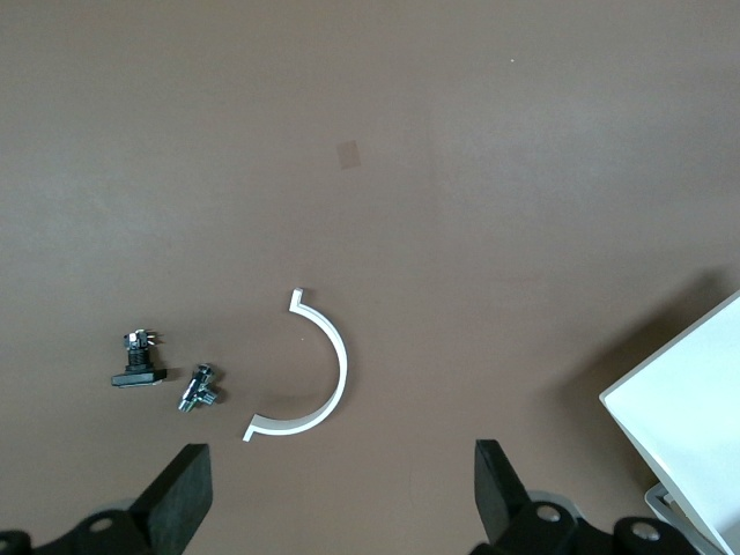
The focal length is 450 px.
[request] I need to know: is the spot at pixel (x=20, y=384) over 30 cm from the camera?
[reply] yes
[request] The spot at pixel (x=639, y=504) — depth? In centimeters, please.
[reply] 57.0 cm, roughly.
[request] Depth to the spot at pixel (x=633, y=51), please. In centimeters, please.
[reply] About 50.8 cm.
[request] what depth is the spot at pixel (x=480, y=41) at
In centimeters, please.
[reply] Approximately 50.5 cm.
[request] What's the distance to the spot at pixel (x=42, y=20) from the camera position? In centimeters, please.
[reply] Roughly 49.7 cm from the viewpoint.
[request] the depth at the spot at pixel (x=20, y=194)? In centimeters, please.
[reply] Approximately 51.8 cm.
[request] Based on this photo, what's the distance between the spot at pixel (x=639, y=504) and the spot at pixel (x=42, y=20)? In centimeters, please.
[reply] Roughly 91.9 cm.
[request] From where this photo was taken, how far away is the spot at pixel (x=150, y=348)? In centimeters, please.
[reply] I'd estimate 54.1 cm.
